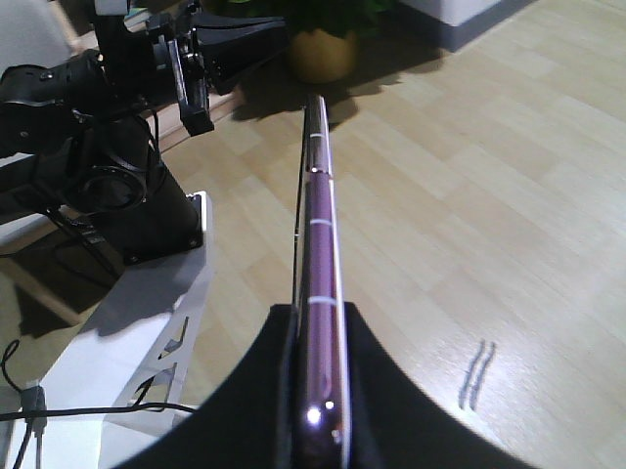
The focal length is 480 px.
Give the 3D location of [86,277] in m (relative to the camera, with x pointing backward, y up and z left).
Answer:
(-1.568, -0.193, 0.743)

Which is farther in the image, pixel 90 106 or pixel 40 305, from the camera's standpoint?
pixel 40 305

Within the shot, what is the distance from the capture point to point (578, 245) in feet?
4.292

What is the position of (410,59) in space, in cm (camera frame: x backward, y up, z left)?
(-194.4, 63.7, -37.8)

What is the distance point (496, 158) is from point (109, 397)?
1.375m

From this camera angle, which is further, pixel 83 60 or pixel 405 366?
pixel 405 366

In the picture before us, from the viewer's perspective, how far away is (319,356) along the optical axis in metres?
0.090

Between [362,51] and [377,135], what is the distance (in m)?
0.517

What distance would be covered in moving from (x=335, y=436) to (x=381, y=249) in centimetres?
135.6

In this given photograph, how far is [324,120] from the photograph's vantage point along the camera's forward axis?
0.180 m

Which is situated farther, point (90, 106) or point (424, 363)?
point (424, 363)

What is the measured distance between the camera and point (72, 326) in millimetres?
1455

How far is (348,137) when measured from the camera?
5.709 ft

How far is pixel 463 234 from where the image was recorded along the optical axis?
140.3 centimetres

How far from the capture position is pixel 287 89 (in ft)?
6.480

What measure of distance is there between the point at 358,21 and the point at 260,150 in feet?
1.836

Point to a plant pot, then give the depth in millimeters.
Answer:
(318, 54), 1827 millimeters

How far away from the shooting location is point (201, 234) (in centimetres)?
54.0

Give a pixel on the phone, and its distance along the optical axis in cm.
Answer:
(318, 216), 12.9 cm
